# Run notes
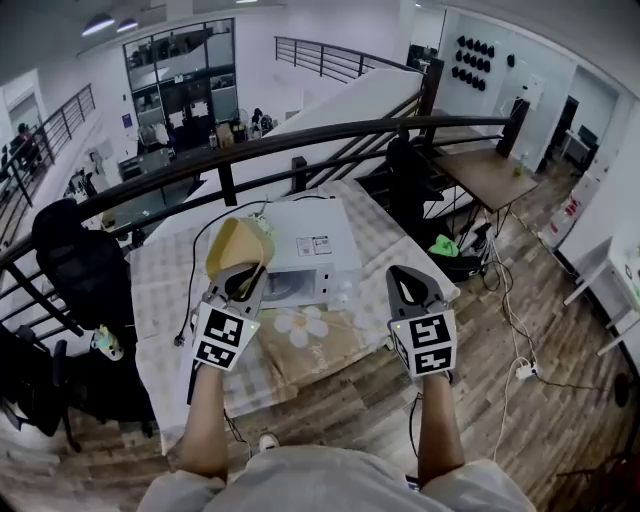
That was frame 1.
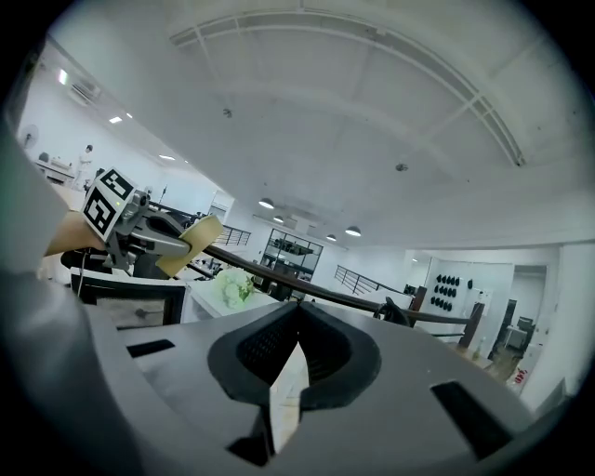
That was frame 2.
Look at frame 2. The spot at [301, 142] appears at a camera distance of 9.2 ft.
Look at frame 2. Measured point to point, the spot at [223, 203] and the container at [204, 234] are 22.6 ft apart.
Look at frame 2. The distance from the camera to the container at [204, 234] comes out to 0.8 ft.
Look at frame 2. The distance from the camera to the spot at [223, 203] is 20.0 ft.
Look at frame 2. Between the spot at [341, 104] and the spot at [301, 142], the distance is 4.0 ft.
